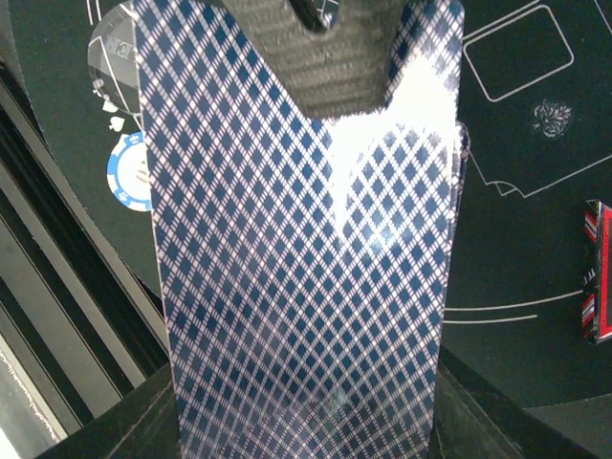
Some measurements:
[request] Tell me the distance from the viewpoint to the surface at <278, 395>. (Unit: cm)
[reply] 7.5 cm
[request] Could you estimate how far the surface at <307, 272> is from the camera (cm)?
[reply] 7.0 cm
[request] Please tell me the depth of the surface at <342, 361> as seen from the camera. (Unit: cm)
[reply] 7.3 cm
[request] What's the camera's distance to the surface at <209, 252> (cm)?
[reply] 6.7 cm
